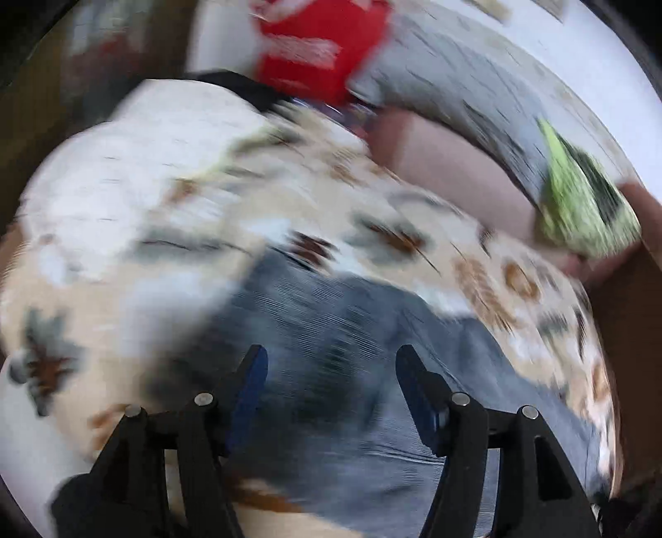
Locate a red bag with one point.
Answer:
(319, 46)

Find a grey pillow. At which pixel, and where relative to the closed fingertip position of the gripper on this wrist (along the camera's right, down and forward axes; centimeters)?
(455,83), offset (29.8, -51.0, 27.3)

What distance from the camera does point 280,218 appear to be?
0.263 m

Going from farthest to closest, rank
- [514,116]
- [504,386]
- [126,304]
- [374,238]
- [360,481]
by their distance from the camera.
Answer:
[514,116], [374,238], [504,386], [126,304], [360,481]

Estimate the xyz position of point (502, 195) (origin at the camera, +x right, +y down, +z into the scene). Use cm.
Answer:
(45.0, -23.1, 51.9)

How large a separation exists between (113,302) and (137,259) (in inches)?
2.22

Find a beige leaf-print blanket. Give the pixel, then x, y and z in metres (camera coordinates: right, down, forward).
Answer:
(124, 290), at (-0.190, 0.005, 0.180)

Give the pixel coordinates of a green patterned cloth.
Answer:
[579, 207]

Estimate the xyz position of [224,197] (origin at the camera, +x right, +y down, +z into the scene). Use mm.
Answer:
(-140, -116, 306)

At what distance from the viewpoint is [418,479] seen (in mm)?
136

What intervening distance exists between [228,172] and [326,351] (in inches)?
12.81

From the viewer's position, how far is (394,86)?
1.476 ft

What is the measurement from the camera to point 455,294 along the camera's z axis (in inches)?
12.71

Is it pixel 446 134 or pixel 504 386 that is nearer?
pixel 504 386

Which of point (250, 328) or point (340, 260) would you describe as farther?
point (340, 260)

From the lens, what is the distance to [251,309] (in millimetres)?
193

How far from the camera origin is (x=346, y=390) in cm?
16.1

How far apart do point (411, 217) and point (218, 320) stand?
1.177 feet

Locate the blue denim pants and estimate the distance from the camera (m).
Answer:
[339,356], 0.175 m

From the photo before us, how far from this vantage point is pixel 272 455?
0.413ft

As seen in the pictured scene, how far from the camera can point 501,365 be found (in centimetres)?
24.1

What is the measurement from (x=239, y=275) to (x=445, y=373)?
0.698 feet

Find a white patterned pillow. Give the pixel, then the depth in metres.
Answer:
(137, 157), 0.244 metres
